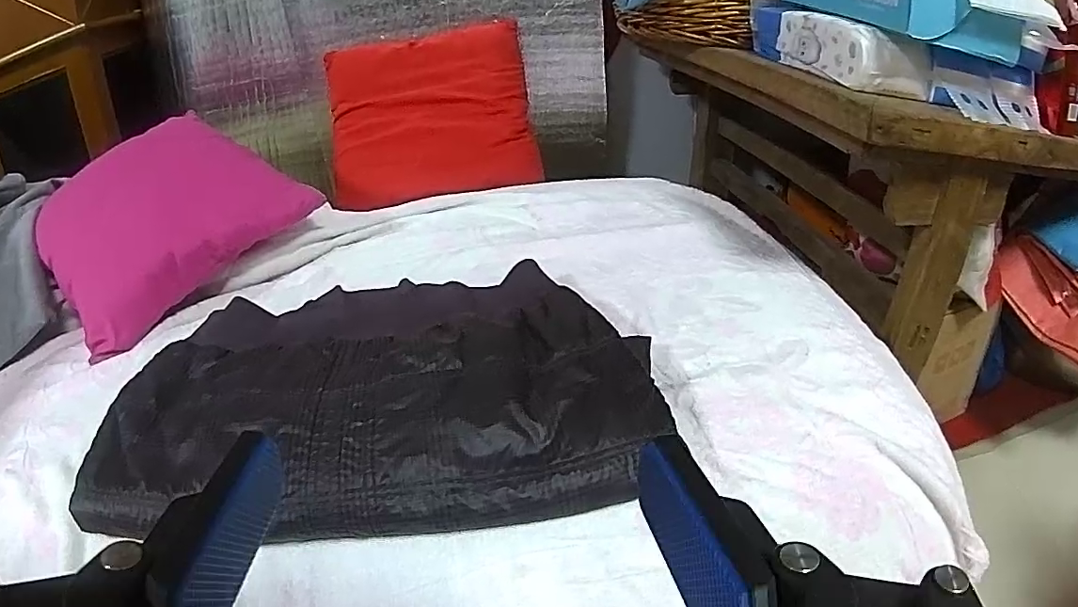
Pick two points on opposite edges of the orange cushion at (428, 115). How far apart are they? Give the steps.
True size ≈ 37.6 cm
Endpoints: (333, 131), (526, 99)
Size in pixels = √((526 − 333)² + (131 − 99)²) = 196 px
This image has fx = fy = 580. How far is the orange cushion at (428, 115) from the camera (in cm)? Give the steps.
Distance from the camera = focal length × true size / size in pixels = 580 × 37.6 / 196 = 111.3 cm
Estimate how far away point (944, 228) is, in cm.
52.3
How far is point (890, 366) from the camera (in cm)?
50.1
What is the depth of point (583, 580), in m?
0.372
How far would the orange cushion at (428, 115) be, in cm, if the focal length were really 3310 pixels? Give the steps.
Distance from the camera = focal length × true size / size in pixels = 3310 × 37.6 / 196 = 635.0 cm
